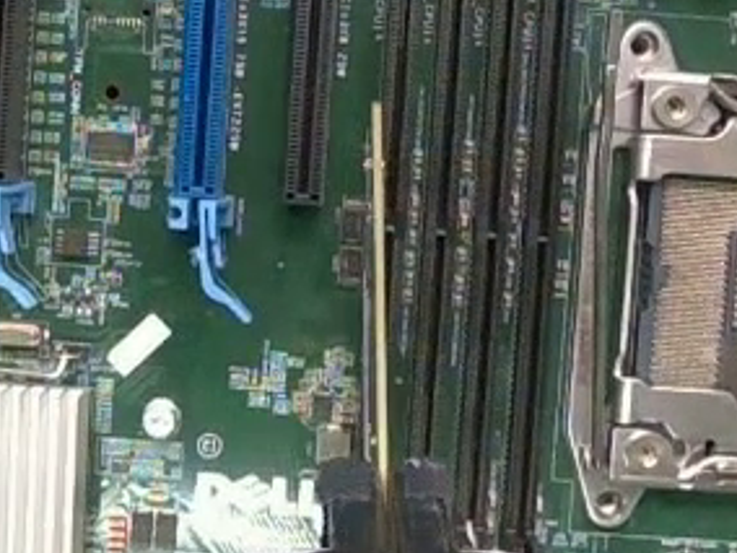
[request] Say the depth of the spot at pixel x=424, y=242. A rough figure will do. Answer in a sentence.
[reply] The depth at the spot at pixel x=424, y=242 is 209 mm.
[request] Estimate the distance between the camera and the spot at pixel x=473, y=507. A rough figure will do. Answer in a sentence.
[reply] The spot at pixel x=473, y=507 has a depth from the camera of 215 mm.
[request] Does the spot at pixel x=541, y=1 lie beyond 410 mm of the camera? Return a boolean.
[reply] false
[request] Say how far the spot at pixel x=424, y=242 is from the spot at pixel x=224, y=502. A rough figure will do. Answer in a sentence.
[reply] As the crow flies, the spot at pixel x=424, y=242 to the spot at pixel x=224, y=502 is 68 mm.
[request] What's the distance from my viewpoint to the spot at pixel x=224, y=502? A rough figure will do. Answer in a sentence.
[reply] The estimated depth of the spot at pixel x=224, y=502 from the camera is 216 mm.
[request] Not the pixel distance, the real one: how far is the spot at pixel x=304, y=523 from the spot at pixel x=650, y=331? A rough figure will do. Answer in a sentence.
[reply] The distance separating the spot at pixel x=304, y=523 and the spot at pixel x=650, y=331 is roughly 81 mm.
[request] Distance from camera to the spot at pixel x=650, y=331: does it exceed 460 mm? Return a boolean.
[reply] false
